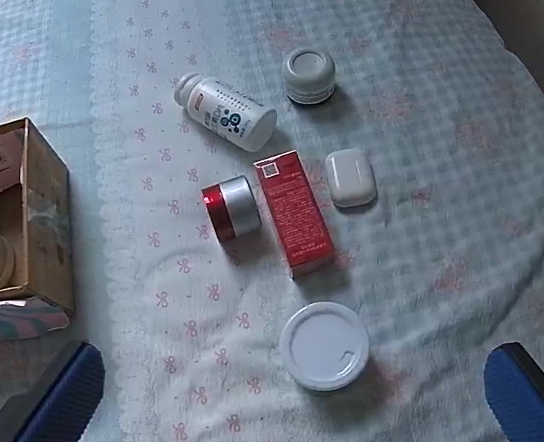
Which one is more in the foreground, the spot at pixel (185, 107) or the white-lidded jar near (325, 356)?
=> the white-lidded jar near (325, 356)
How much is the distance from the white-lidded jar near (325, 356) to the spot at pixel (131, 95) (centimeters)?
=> 35.5 centimeters
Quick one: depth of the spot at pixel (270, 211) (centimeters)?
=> 43.4 centimeters
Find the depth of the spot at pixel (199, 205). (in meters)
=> 0.440 meters
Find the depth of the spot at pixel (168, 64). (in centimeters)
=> 50.2 centimeters
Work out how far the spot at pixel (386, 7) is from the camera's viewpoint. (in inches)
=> 20.5 inches
